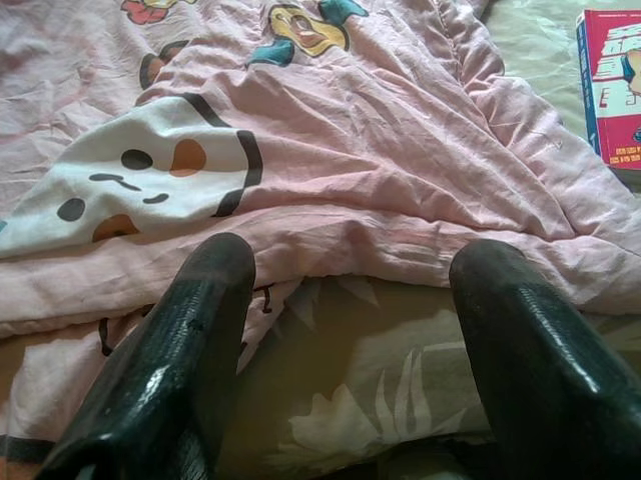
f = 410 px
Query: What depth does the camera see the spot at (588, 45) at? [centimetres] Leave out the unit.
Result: 33.2
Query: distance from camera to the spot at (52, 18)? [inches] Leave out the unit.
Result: 15.8
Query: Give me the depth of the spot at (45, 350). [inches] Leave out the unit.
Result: 8.1
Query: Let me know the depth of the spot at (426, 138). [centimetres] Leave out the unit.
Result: 25.8
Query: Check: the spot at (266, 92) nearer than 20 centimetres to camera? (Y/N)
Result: N.
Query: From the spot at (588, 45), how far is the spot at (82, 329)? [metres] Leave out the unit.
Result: 0.425
